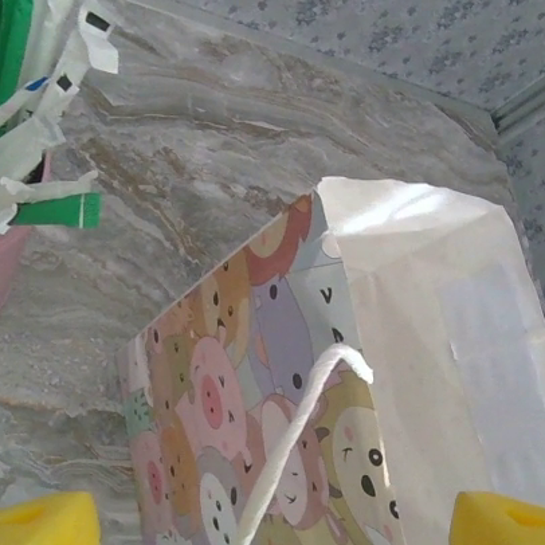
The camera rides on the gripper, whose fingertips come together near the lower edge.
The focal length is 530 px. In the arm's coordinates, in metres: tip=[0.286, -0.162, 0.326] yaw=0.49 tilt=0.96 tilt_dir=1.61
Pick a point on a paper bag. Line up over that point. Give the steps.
Paper bag: pixel (408, 274)
Where the gripper would land: (23, 527)
Offset right in the picture ≈ 0.135 m
Offset up in the picture ≈ 0.123 m
Picture right, in the arm's axes = (cos(yaw), sin(yaw)) = (cos(0.49), sin(0.49)) = (0.882, 0.471)
Picture up, in the arm's axes = (-sin(yaw), cos(yaw)) = (-0.471, 0.882)
Move = offset right × picture right + offset up × picture up = 0.135 × (0.882, 0.471) + 0.123 × (-0.471, 0.882) = (0.061, 0.172) m
Goal = tip + move = (0.286, -0.162) + (0.061, 0.172) = (0.347, 0.010) m
Distance to move = √(0.061² + 0.172²) = 0.182 m
Lined up already (within 0.02 m)? 0.182 ≥ 0.02, so no
